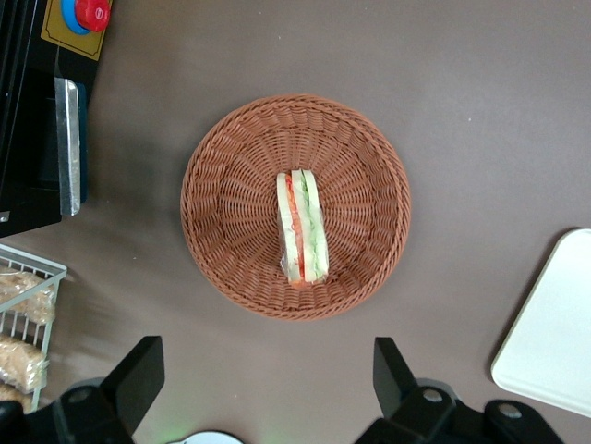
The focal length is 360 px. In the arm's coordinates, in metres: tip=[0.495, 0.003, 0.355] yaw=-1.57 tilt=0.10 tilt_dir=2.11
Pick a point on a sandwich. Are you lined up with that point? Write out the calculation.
Sandwich: at (305, 263)
Where the gripper would land: (306, 221)
Gap right in the picture ≈ 0.000 m
Gap up in the picture ≈ -0.042 m
Picture right, in the arm's axes = (cos(yaw), sin(yaw)) = (cos(-1.57), sin(-1.57)) = (0.001, -1.000)
Picture up, in the arm's axes = (-sin(yaw), cos(yaw)) = (1.000, 0.001)
Move = gap right × picture right + gap up × picture up = 0.000 × (0.001, -1.000) + (-0.042) × (1.000, 0.001) = (-0.042, 0.000) m
Goal = tip + move = (0.495, 0.003) + (-0.042, 0.000) = (0.453, 0.003) m
Distance to move = √((-0.042)² + 0.000²) = 0.042 m
Lined up (within 0.02 m)? 0.042 ≥ 0.02, so no
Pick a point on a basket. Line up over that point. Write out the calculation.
Basket: at (275, 134)
Where the gripper would land: (306, 221)
Gap right in the picture ≈ -0.045 m
Gap up in the picture ≈ 0.103 m
Picture right, in the arm's axes = (cos(yaw), sin(yaw)) = (cos(-1.57), sin(-1.57)) = (0.001, -1.000)
Picture up, in the arm's axes = (-sin(yaw), cos(yaw)) = (1.000, 0.001)
Move = gap right × picture right + gap up × picture up = -0.045 × (0.001, -1.000) + 0.103 × (1.000, 0.001) = (0.103, 0.045) m
Goal = tip + move = (0.495, 0.003) + (0.103, 0.045) = (0.598, 0.048) m
Distance to move = √(0.103² + 0.045²) = 0.112 m
Lined up before the move (within 0.02 m)? 0.112 ≥ 0.02, so no
